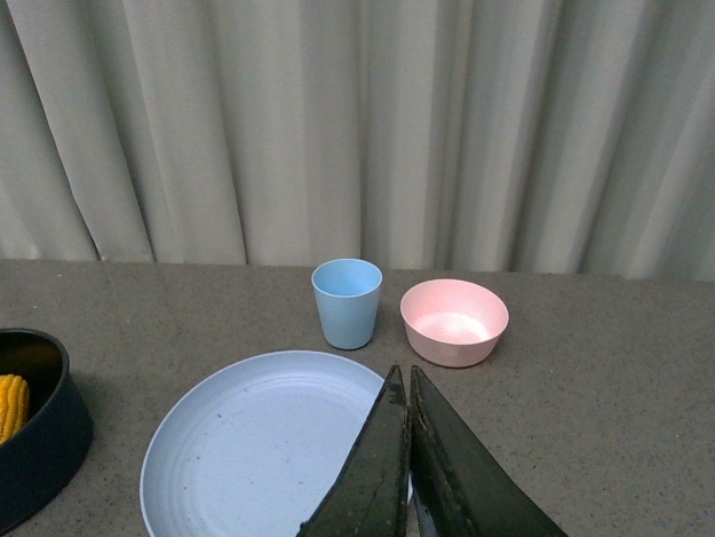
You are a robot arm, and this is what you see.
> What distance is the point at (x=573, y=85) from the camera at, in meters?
around 0.560 metres
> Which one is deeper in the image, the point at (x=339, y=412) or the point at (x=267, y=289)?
the point at (x=267, y=289)
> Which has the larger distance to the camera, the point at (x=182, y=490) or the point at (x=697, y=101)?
the point at (x=697, y=101)
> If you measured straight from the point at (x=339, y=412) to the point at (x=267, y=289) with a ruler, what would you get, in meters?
around 0.248 metres
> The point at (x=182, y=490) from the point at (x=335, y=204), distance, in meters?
around 0.388 metres
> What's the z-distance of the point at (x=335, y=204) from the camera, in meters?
around 0.623 metres
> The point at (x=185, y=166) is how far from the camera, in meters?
around 0.594 metres
